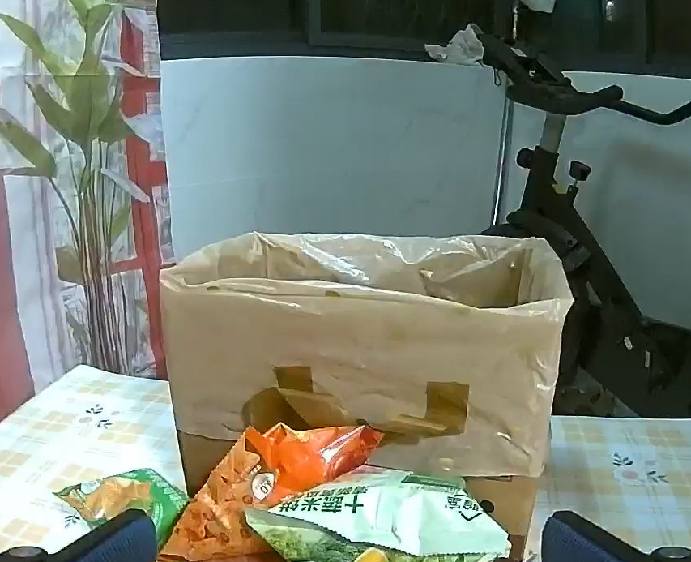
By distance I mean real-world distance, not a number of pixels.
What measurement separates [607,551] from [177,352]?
16.12 inches

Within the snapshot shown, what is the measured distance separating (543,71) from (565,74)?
241mm

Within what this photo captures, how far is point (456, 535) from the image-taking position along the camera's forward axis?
30.8cm

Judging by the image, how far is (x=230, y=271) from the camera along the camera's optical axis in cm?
55.4

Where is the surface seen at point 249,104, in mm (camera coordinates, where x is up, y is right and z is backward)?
(438, -233, -1430)

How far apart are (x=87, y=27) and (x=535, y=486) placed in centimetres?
88.2

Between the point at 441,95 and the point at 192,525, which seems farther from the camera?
the point at 441,95

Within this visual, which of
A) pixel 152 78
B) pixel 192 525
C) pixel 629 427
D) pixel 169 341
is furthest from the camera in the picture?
pixel 152 78

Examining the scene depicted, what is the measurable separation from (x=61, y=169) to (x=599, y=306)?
122.6 cm

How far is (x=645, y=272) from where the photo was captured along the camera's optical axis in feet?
5.04

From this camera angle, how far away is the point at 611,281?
135.1cm

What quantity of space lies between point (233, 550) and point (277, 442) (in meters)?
0.08

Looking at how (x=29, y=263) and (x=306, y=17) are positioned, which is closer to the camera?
(x=29, y=263)

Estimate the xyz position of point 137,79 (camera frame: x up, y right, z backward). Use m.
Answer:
(0.358, -0.355, -0.964)

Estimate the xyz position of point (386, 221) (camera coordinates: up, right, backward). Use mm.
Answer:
(170, 115, -1725)

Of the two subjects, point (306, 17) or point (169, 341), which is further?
point (306, 17)

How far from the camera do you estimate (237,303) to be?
42.8 cm

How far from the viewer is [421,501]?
33.3 cm

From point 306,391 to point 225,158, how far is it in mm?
1091

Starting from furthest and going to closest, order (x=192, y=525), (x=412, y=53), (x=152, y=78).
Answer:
(x=412, y=53) > (x=152, y=78) > (x=192, y=525)

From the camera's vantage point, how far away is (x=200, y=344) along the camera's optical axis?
0.45 meters

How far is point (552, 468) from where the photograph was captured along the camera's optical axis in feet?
1.88

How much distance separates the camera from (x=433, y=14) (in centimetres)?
181.4
